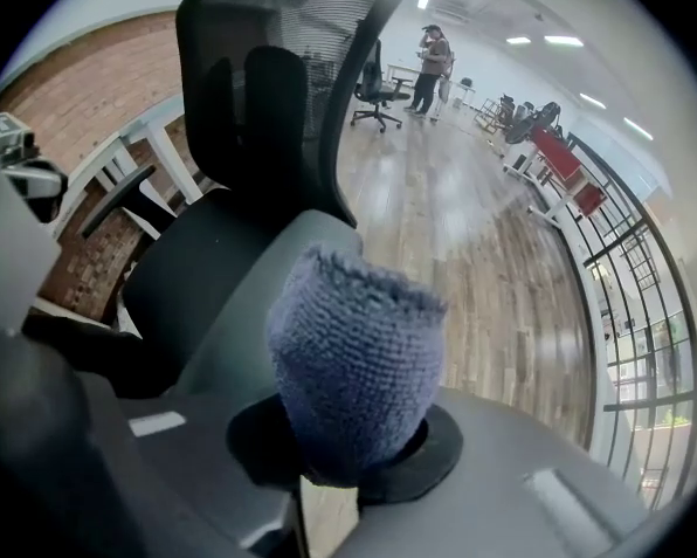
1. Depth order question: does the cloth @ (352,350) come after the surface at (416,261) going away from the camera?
nope
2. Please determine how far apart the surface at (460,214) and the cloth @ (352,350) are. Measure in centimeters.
133.9
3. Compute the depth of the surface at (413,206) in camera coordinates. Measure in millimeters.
1086
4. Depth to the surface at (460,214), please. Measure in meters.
1.047
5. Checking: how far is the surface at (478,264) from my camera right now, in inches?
34.1
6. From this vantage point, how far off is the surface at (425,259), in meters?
0.895
